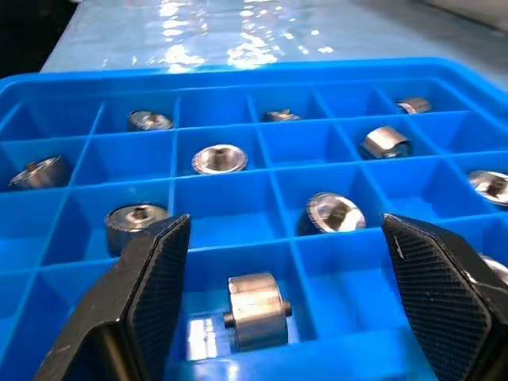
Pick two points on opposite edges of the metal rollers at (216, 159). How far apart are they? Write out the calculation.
True span ≈ 3.5 cm
Opposite edges: (192, 159), (247, 159)
Span in pixels = 247 − 192 = 55 px
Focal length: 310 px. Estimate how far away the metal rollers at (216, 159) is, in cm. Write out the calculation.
Distance = focal length × true span / span in pixels = 310 × 3.5 / 55 = 19.7 cm
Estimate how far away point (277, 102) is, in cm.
24.3
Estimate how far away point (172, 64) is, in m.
0.381
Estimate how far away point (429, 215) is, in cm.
19.0
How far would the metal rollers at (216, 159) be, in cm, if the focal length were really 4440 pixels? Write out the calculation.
Distance = focal length × true span / span in pixels = 4440 × 3.5 / 55 = 282.5 cm
